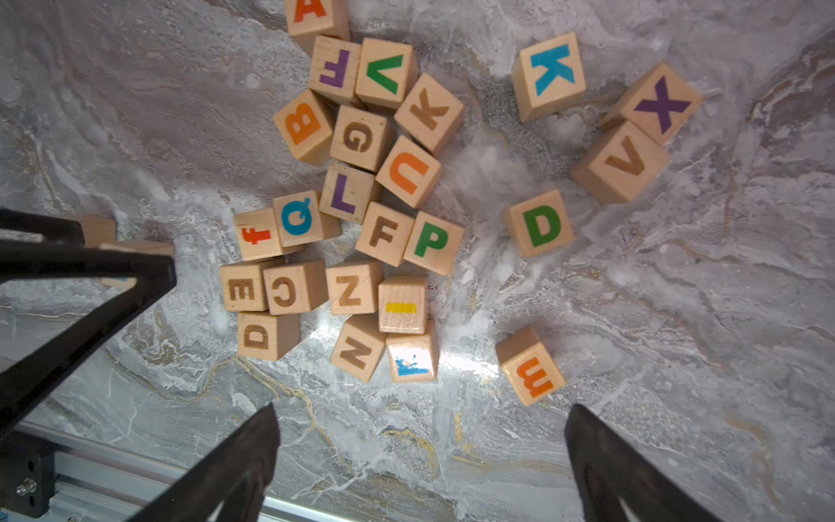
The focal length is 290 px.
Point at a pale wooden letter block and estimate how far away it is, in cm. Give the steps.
Position in the image: (526, 363)
Edge pixels: (508, 379), (548, 354)
Span in pixels = √((548 - 508)² + (379 - 354)²) = 47 px
True span ≈ 2.8 cm
Depth = focal length · true span / span in pixels = 290 · 2.8 / 47 = 17.3 cm
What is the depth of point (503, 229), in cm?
20.0
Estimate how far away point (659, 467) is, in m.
0.204
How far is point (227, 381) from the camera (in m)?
0.244
